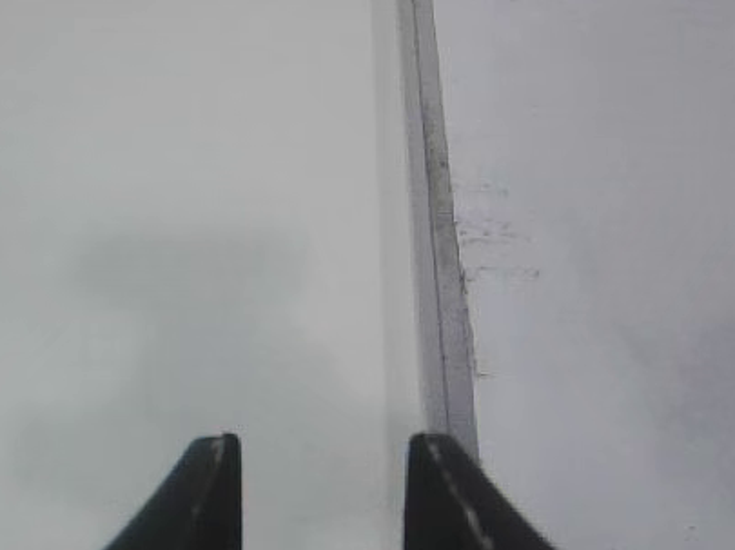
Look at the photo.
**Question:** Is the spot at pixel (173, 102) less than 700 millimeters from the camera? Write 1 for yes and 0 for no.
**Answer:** 1

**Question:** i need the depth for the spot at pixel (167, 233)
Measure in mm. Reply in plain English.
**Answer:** The photo places the spot at pixel (167, 233) at a depth of 414 millimeters.

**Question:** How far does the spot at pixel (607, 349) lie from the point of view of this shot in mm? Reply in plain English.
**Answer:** Seen from the camera, the spot at pixel (607, 349) lies at a depth of 376 millimeters.

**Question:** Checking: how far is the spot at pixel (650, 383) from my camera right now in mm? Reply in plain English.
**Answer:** Seen from the camera, the spot at pixel (650, 383) lies at a depth of 366 millimeters.

